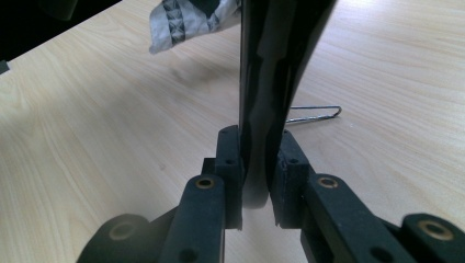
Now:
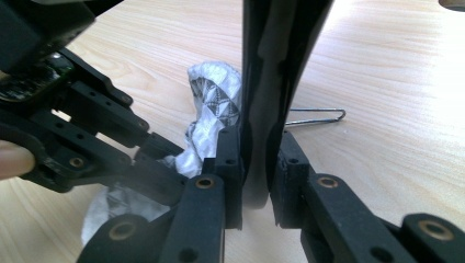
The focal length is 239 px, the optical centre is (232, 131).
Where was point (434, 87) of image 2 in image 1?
[456, 90]
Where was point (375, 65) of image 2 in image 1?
[396, 63]
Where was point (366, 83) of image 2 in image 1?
[383, 81]
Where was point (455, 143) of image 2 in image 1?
[464, 149]
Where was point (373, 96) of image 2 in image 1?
[387, 94]
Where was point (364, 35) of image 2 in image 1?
[392, 31]
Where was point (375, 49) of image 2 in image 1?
[400, 47]
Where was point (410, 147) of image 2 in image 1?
[414, 148]
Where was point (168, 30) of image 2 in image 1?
hidden
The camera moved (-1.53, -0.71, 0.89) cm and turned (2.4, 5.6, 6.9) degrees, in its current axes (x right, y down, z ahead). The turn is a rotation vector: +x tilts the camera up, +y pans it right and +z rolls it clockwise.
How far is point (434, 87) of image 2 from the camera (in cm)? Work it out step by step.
Same point in image 1: (456, 90)
Lens distortion: small
Corrected for the turn = (456, 90) rotated by (-2.4, -5.6, -6.9) degrees = (409, 80)
Shift in x = 409 - 434 = -25 px
Pixels from centre = 409 - 232 = 177 px
Depth = (focal length * move right - pixels from centre * move ahead) / shift = (239 * (-1.53) - 177 * 0.89) / (-25) = (-365.67 - 157.53) / (-25) = -523.2 / (-25) = 20.9 cm
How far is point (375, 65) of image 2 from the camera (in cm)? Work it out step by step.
Same point in image 1: (396, 63)
Lens distortion: small
Corrected for the turn = (396, 63) rotated by (-2.4, -5.6, -6.9) degrees = (354, 61)
Shift in x = 354 - 375 = -21 px
Pixels from centre = 354 - 232 = 122 px
Depth = (focal length * move right - pixels from centre * move ahead) / shift = (239 * (-1.53) - 122 * 0.89) / (-21) = (-365.67 - 108.58) / (-21) = -474.25 / (-21) = 22.6 cm
